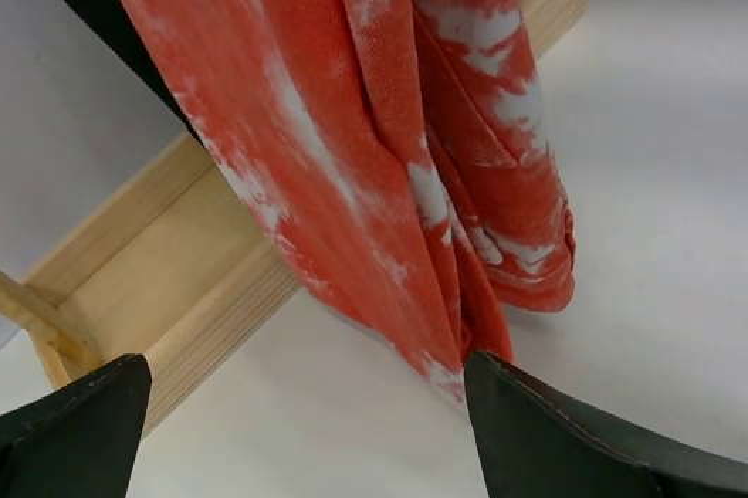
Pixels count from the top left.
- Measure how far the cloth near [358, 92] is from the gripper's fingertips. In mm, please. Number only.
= 81
